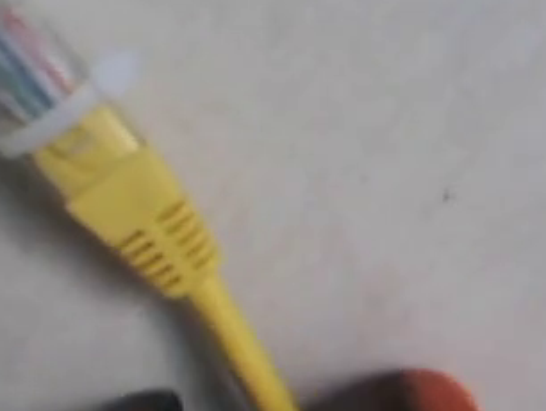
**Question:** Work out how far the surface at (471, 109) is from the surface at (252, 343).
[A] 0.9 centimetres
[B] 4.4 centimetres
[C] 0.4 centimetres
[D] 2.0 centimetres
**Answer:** [B]

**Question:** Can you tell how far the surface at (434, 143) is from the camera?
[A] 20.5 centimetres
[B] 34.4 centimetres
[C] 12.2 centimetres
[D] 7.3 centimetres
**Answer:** [C]

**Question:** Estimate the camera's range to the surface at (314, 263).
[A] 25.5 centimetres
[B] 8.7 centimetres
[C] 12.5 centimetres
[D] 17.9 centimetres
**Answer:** [C]

